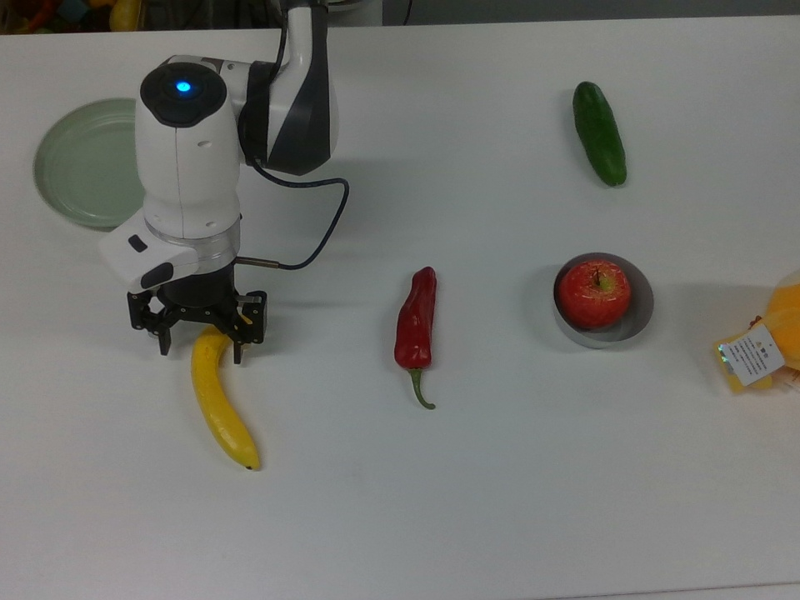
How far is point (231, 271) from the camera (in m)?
0.757
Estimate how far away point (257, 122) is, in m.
0.684
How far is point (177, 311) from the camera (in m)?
0.780
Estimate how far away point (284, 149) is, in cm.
69.9
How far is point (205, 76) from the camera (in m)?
0.616
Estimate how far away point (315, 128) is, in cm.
69.1
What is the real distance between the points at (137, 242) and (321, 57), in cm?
24.2
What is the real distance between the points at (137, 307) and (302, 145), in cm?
25.9
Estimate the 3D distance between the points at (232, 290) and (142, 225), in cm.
12.4
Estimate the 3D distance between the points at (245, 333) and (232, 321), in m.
0.022
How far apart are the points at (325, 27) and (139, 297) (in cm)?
33.5
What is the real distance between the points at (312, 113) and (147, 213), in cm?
17.7
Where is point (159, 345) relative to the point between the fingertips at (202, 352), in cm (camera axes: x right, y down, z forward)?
-4.4, -0.9, -1.7
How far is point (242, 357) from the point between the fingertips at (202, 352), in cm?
4.9
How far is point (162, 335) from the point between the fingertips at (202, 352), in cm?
5.5
